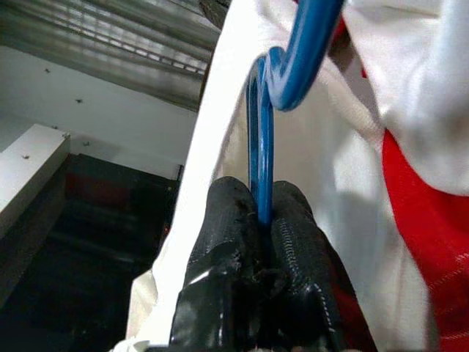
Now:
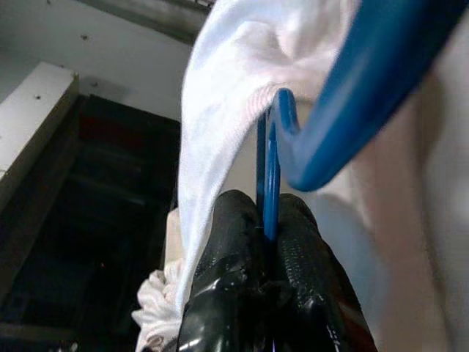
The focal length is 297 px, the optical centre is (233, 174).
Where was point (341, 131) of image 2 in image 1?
on the gripper
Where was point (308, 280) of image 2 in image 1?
on the gripper
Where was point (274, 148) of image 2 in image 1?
on the gripper
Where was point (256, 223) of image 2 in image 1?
on the gripper
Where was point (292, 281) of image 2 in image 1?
on the gripper
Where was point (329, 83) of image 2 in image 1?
on the gripper
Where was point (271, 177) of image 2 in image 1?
on the gripper
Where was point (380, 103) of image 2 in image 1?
on the gripper
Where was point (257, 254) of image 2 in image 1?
on the gripper
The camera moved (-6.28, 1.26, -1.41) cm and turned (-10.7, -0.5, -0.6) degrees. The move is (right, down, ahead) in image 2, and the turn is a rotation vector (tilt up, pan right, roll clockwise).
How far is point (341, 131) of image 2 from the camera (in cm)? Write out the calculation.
Match in image 1: it moves with the camera, so can't triangulate
Estimated depth ≈ 5.2 cm
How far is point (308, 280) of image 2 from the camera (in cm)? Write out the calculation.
Match in image 1: it moves with the camera, so can't triangulate
Estimated depth ≈ 6.0 cm
